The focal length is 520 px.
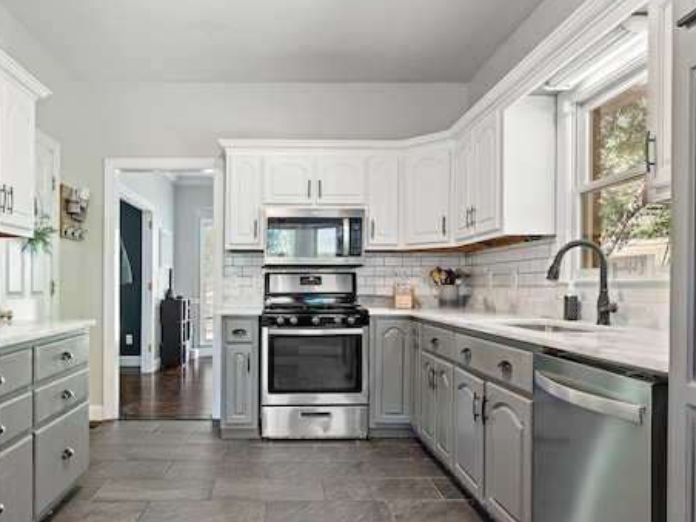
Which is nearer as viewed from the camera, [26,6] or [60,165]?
[26,6]

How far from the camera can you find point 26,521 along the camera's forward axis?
6.39 feet

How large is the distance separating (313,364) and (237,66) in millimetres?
2298

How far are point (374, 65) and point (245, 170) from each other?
1.25 metres

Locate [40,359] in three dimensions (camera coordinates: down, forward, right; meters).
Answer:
(0.41, 2.09, -1.29)

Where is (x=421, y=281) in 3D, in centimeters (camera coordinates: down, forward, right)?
(17, 433, 59)

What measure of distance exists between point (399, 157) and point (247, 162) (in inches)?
45.6

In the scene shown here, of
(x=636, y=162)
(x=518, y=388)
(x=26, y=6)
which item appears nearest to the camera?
(x=518, y=388)

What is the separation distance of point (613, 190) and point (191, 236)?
638 cm

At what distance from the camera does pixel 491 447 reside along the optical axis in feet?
7.37

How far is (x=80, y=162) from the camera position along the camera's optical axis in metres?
4.10

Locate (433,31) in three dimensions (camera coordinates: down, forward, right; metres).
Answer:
(-1.49, 3.55, 0.55)

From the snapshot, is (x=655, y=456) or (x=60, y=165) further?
(x=60, y=165)

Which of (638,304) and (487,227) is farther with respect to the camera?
(487,227)

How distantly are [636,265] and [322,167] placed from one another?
2.28 metres

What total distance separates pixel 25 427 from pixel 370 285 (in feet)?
9.12

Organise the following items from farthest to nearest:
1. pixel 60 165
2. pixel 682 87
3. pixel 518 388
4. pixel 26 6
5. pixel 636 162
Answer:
pixel 60 165, pixel 26 6, pixel 636 162, pixel 518 388, pixel 682 87

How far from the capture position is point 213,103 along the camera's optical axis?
426 centimetres

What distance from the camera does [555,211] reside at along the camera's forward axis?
3103 mm

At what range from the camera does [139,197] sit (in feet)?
19.6

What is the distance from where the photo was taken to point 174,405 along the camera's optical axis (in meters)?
4.54

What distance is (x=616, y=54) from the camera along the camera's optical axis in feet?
7.74

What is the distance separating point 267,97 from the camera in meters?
4.29
